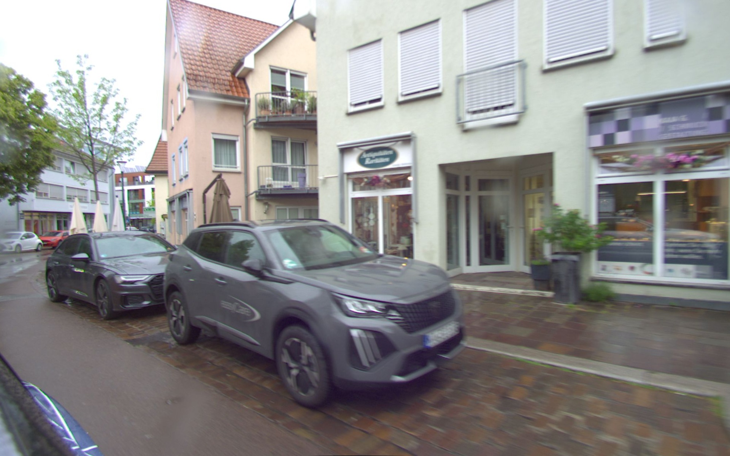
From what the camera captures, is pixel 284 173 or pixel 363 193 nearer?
pixel 363 193

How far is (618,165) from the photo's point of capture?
6.08m

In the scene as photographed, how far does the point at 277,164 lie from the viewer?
51.3 feet

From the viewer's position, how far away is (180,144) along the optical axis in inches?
680

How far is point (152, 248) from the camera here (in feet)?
29.0

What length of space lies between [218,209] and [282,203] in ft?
10.7

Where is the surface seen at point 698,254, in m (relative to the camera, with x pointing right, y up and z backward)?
(4.88, -0.38, -5.46)

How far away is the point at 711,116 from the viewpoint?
5153 mm

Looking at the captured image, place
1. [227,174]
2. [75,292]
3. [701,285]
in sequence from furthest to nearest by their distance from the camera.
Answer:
[227,174] → [75,292] → [701,285]

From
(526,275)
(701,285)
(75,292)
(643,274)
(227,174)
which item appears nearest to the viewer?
(701,285)

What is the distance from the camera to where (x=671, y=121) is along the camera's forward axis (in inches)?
213

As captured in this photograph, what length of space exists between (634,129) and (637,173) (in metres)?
0.65

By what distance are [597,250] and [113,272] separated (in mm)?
7887

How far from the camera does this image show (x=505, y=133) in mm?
6751

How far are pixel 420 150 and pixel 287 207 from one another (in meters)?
9.21

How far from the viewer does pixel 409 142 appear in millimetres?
7788

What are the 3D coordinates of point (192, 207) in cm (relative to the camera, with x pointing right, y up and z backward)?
(-655, 73, -1493)

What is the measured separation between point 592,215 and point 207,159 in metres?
13.1

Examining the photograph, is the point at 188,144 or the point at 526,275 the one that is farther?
the point at 188,144

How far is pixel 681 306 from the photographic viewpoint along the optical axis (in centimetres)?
538

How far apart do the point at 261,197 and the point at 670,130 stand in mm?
12757

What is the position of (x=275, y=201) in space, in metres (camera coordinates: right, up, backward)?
(-3.42, 1.01, -15.45)
